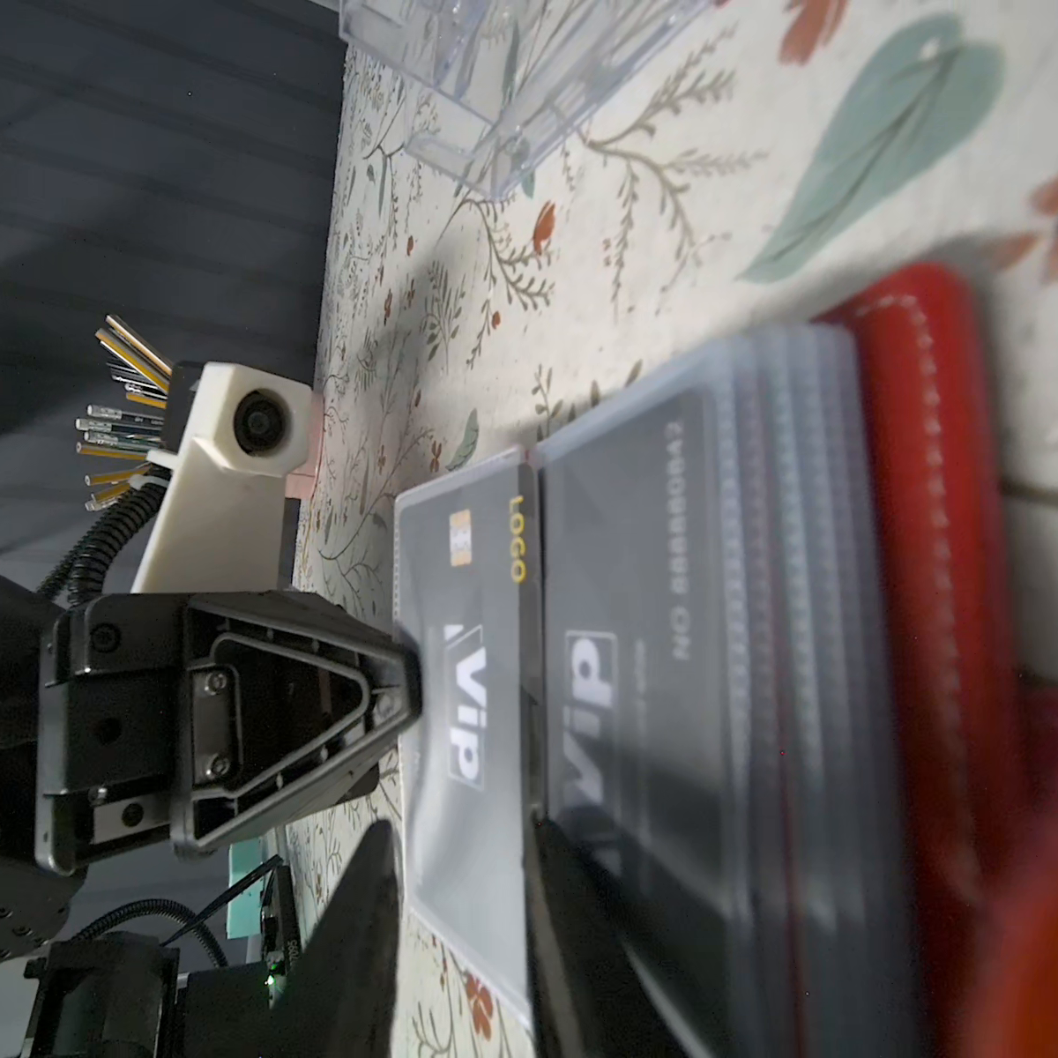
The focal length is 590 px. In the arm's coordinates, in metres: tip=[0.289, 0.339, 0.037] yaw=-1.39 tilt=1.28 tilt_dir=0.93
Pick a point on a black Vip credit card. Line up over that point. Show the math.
Black Vip credit card: pixel (464, 696)
Going straight down, the gripper lands at: (519, 855)
Error right in the picture: about -0.016 m
Error up in the picture: about 0.023 m
Picture right, in the arm's axes = (cos(yaw), sin(yaw)) = (cos(-1.39), sin(-1.39)) = (0.180, -0.984)
Picture up, in the arm's axes = (-sin(yaw), cos(yaw)) = (0.984, 0.180)
Move = error right * picture right + error up * picture up = -0.016 * (0.180, -0.984) + 0.023 * (0.984, 0.180) = (0.020, 0.020) m
Target = tip + move = (0.289, 0.339) + (0.020, 0.020) = (0.309, 0.359) m
Length of the move = sqrt(0.020^2 + 0.020^2) = 0.028 m
Already lined up (within 0.02 m)? 0.028 >= 0.02, so no
